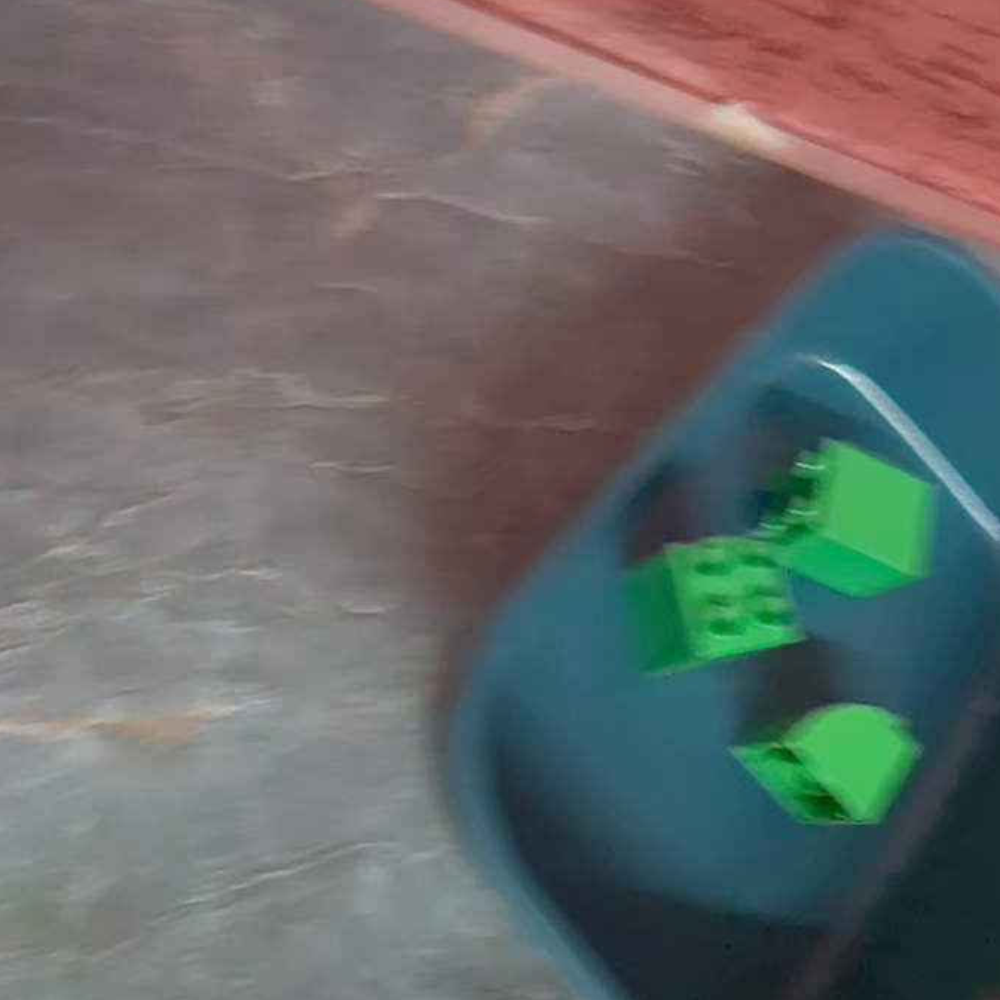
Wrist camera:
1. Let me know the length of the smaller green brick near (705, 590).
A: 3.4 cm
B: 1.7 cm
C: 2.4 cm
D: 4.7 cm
D
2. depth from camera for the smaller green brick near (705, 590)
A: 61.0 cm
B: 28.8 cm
B
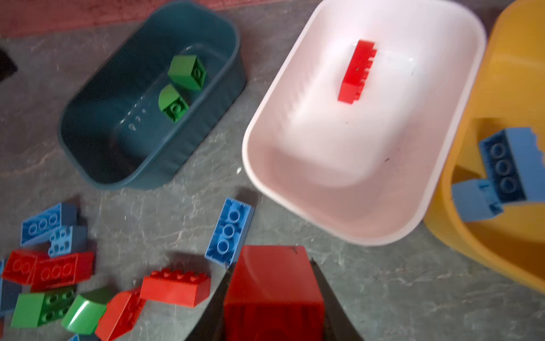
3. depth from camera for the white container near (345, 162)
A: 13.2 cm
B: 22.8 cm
B
